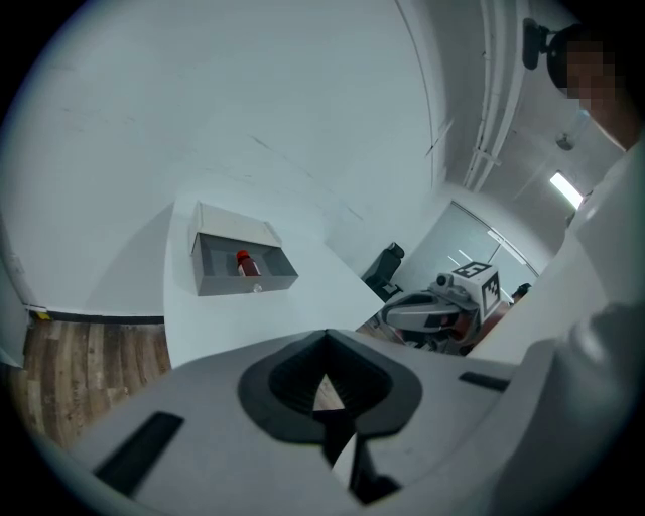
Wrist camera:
(1) Which has the lower depth value, point (455, 224) or point (392, 190)?
(1) point (392, 190)
(2) point (455, 224)
Solution: (1) point (392, 190)
(2) What's nearer the camera in this picture, point (441, 171) or point (445, 284)?
(1) point (445, 284)
(2) point (441, 171)
Solution: (1) point (445, 284)
(3) How far away does point (346, 239) sit from the point where this was shot?
(1) 1.17 meters
(2) 2.04 meters
Solution: (1) 1.17 meters
(4) What's the depth to point (380, 202)?
(1) 0.70 meters
(2) 0.44 meters
(3) 1.11 meters
(4) 0.27 meters
Solution: (3) 1.11 meters
(5) From this vantage point, how far off is point (318, 270)?
(1) 1.67 meters
(2) 0.99 meters
(3) 0.59 meters
(4) 0.35 meters
Solution: (3) 0.59 meters
